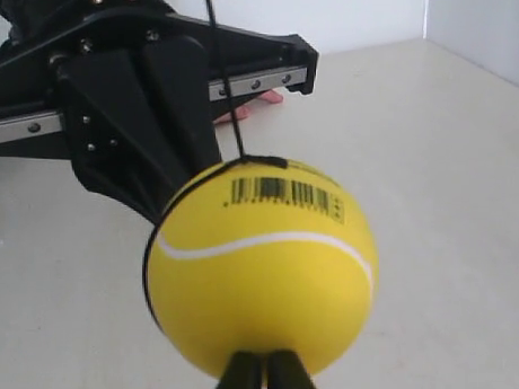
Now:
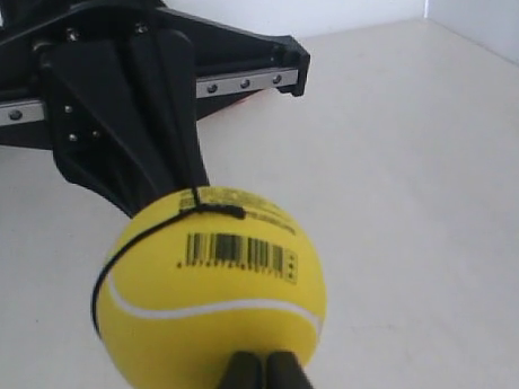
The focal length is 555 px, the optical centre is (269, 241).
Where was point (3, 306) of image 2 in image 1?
[8, 314]
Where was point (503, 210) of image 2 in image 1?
[500, 222]
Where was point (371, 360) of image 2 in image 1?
[368, 366]
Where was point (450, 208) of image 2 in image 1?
[448, 220]
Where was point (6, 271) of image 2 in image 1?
[11, 280]
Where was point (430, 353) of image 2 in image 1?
[426, 359]
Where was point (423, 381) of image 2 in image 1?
[419, 387]
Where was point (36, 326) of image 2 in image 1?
[40, 333]
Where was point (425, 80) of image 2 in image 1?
[425, 98]
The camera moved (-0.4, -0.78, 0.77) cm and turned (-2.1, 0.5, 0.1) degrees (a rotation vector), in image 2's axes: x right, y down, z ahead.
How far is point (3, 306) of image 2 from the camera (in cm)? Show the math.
In image 1: (8, 314)
Lens distortion: small
Corrected for the turn = (8, 314) rotated by (2.1, -0.5, -0.1) degrees = (3, 294)
Parallax in y = 294 − 306 = -12 px
Pixels from centre = 294 − 241 = 53 px
Depth = (focal length × move down − pixels from centre × move ahead) ÷ parallax = (555 × (-0.78) − 53 × 0.77) ÷ (-12) = (-432.9 − 40.81) ÷ (-12) = -473.71 ÷ (-12) = 39.5 cm
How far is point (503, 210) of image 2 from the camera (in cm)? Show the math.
In image 1: (500, 222)
Lens distortion: small
Corrected for the turn = (500, 222) rotated by (2.1, -0.5, -0.1) degrees = (495, 201)
Parallax in y = 201 − 210 = -9 px, too small to triangulate
Depth ≈ 43.9 cm
